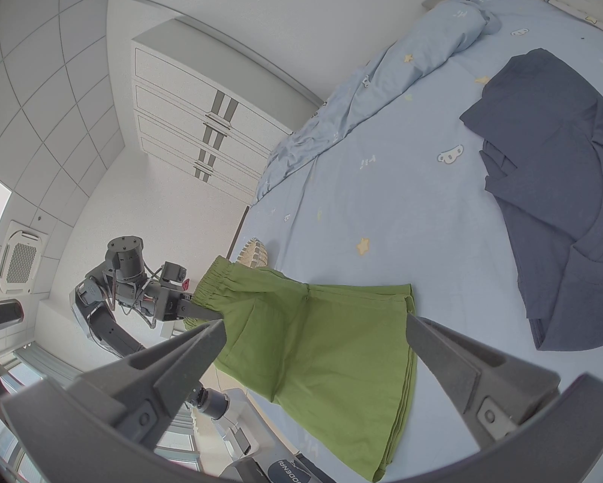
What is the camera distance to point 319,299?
1.315ft

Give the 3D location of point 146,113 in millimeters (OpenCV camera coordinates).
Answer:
(-1550, -1218, 1379)

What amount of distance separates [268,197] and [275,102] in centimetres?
81.6

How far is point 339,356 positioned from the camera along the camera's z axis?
305 mm

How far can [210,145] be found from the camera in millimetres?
1703

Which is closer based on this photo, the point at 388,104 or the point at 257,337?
the point at 257,337

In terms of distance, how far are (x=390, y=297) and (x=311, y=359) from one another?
7.92 inches

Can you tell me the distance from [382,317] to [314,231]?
32.6cm

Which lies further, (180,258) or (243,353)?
(180,258)

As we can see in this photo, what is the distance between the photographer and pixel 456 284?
20.5 centimetres

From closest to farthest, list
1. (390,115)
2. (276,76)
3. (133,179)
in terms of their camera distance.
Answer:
(390,115) → (276,76) → (133,179)

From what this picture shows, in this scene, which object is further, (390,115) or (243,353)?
(390,115)

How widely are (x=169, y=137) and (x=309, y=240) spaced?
83.68 inches

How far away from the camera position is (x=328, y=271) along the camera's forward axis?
43.6cm

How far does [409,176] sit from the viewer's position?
33.5cm

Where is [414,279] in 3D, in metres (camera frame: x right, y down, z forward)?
(0.165, 0.059, 0.260)

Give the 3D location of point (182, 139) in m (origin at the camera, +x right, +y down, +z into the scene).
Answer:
(-1.251, -1.027, 1.688)

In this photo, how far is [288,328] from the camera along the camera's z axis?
0.393 meters

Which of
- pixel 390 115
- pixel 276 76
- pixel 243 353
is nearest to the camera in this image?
pixel 243 353

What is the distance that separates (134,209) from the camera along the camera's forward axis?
99.84 inches

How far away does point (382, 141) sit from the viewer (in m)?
0.444

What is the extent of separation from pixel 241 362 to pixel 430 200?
0.426 meters

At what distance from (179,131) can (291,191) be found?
1.614 meters
